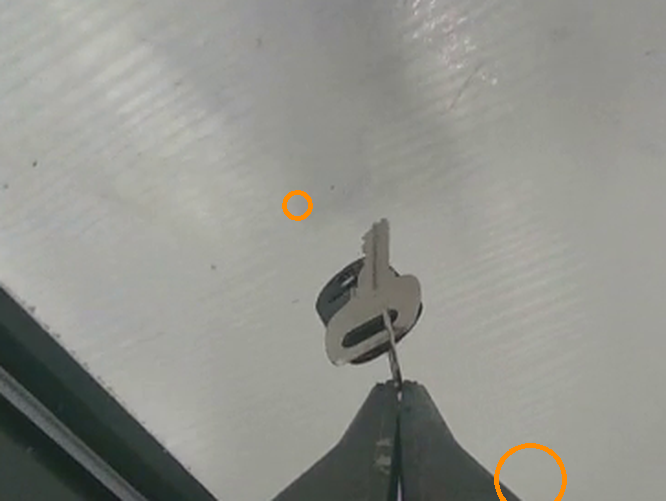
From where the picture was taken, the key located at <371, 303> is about 15 cm away.
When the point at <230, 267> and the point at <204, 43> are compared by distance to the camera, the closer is the point at <204, 43>.
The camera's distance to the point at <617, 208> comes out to 21 cm.
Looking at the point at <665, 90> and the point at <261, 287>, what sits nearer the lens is the point at <665, 90>.
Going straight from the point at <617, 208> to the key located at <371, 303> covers 10 cm.
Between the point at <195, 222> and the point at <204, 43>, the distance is 5 cm.
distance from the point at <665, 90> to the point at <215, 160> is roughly 12 cm
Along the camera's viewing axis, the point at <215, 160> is 20 cm out.
